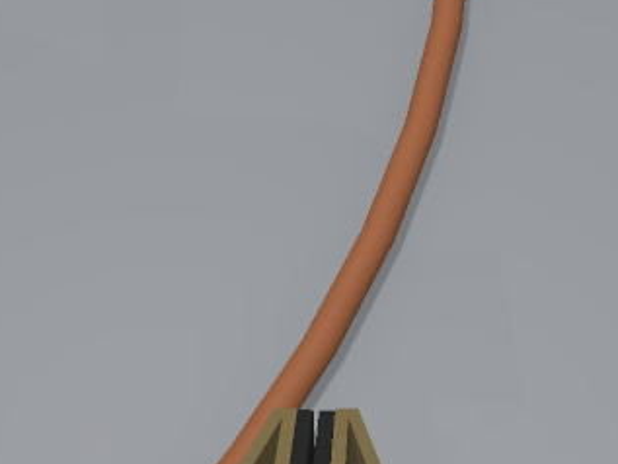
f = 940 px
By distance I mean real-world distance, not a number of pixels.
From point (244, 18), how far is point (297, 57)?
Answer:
About 16 mm.
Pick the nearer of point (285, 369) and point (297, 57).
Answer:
Point (285, 369).
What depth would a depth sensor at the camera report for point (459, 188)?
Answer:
About 181 mm.
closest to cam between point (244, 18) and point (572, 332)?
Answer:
Point (572, 332).
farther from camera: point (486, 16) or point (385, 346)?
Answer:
Point (486, 16).
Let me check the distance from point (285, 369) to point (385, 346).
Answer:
About 19 mm.
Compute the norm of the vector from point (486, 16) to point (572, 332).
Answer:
About 72 mm.
